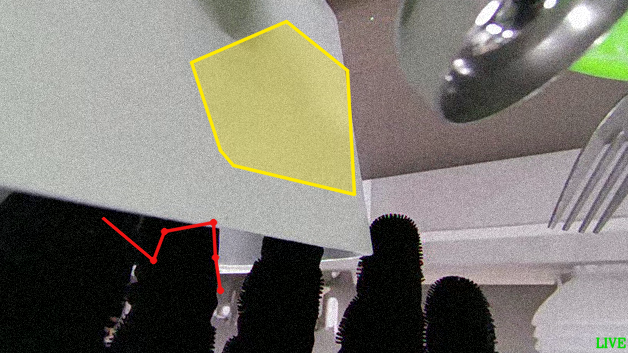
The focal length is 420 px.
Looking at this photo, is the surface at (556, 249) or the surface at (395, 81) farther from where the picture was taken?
the surface at (556, 249)

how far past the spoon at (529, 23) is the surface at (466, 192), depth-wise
33 centimetres

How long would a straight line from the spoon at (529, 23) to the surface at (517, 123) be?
26 centimetres

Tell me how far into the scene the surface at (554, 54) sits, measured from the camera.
7 centimetres

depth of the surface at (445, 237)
39 centimetres

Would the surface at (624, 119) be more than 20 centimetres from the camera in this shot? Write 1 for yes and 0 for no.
0

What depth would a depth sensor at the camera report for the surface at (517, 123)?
30 centimetres

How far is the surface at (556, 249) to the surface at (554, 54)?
32 centimetres

